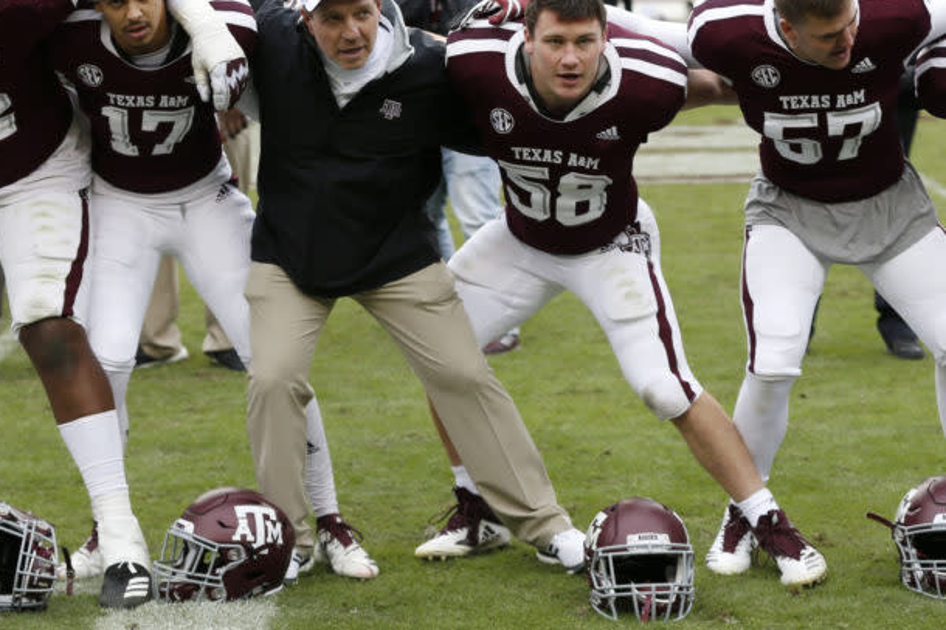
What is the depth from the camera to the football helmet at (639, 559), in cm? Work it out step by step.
Edge pixels: (641, 497), (641, 622)
True size parallel to the image plane ≈ 30.2 cm
Size in the image = 622 − 497 = 125 px
Focal length ≈ 3090 px
Depth = focal length × true size / size in the image = 3090 × 30.2 / 125 = 746.5 cm
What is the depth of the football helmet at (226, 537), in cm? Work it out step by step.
Edge pixels: (162, 544), (295, 544)
True size parallel to the image plane ≈ 33.0 cm
Size in the image = 295 − 162 = 133 px
Depth = focal length × true size / size in the image = 3090 × 33.0 / 133 = 766.7 cm
